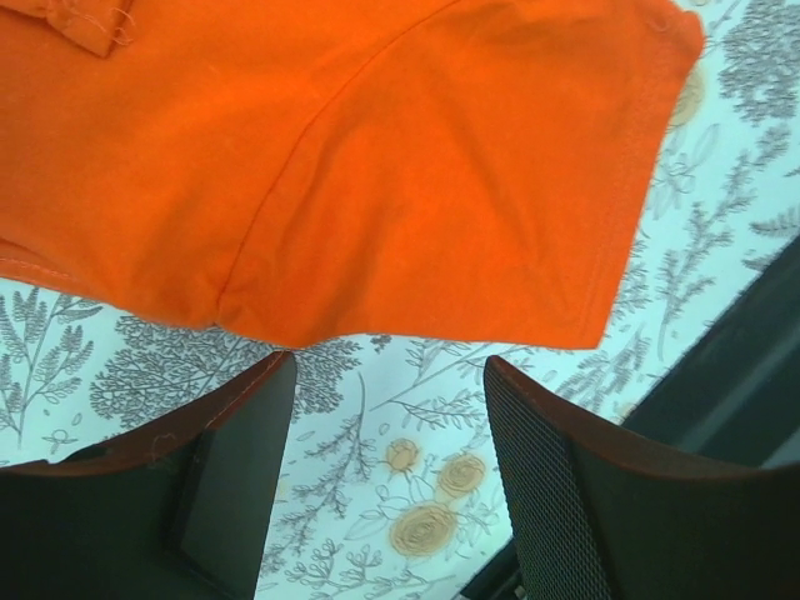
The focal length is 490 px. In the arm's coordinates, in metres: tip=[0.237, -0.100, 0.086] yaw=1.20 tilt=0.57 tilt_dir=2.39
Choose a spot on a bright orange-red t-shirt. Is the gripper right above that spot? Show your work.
Bright orange-red t-shirt: at (284, 171)
Spot straight below the gripper: (349, 291)
Gap right in the picture: about -0.024 m
Gap up in the picture: about 0.052 m
Picture right, in the arm's axes = (cos(yaw), sin(yaw)) = (cos(1.20), sin(1.20)) = (0.362, 0.932)
Picture up, in the arm's axes = (-sin(yaw), cos(yaw)) = (-0.932, 0.362)
Move = gap right * picture right + gap up * picture up = -0.024 * (0.362, 0.932) + 0.052 * (-0.932, 0.362) = (-0.057, -0.004) m
Target = tip + move = (0.237, -0.100) + (-0.057, -0.004) = (0.180, -0.104) m
Length of the move = sqrt((-0.057)^2 + (-0.004)^2) = 0.057 m
Lined up (within 0.02 m)? 0.057 >= 0.02, so no
